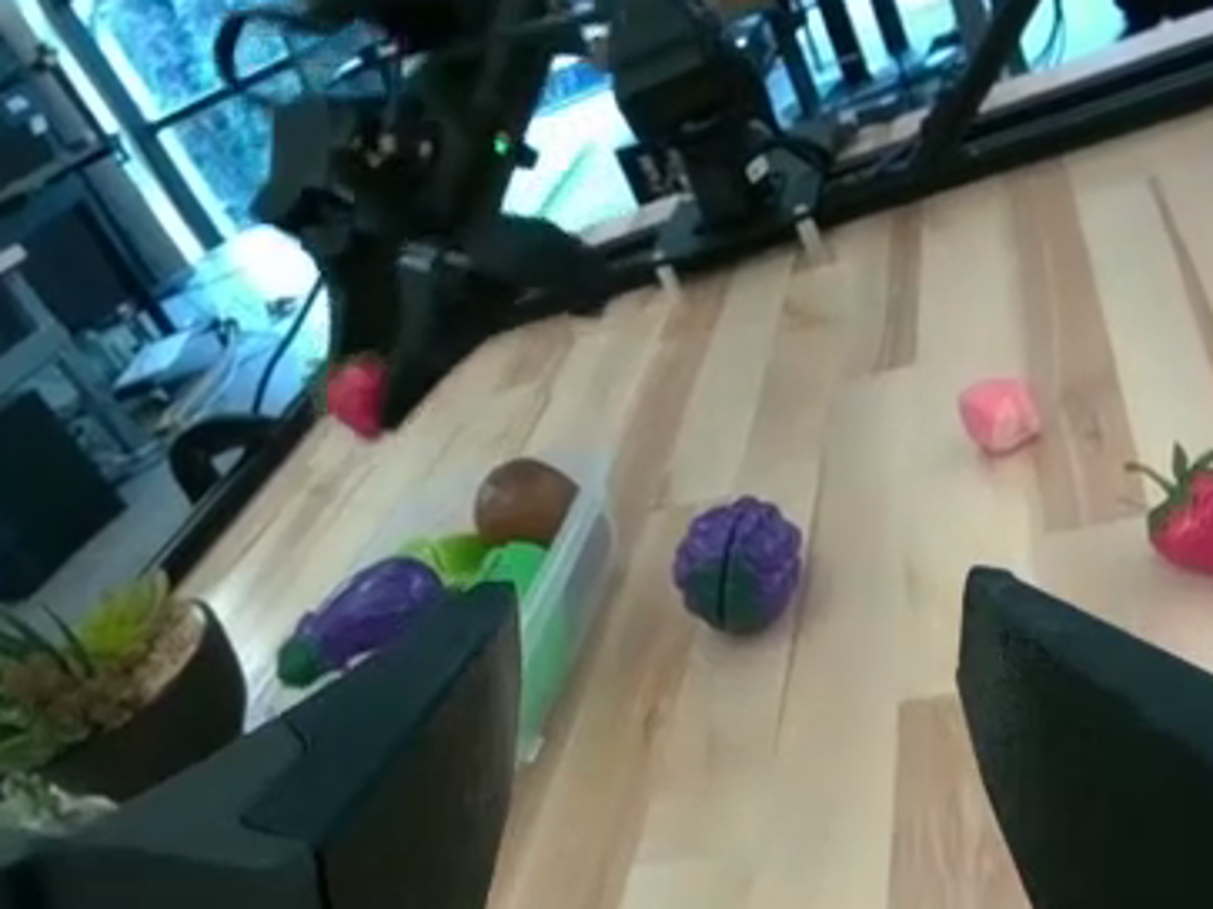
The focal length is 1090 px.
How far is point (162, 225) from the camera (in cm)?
490.5
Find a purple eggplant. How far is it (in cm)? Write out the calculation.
Position in the image: (379, 603)
Edges: (283, 684), (423, 566)
Size in pixels = sqrt((423 - 283)^2 + (684 - 566)^2) = 183 px
Actual size ≈ 7.4 cm
Depth = focal length * actual size / size in pixels = 1090 * 7.4 / 183 = 44.1 cm
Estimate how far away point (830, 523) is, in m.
0.470
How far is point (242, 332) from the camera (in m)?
4.576
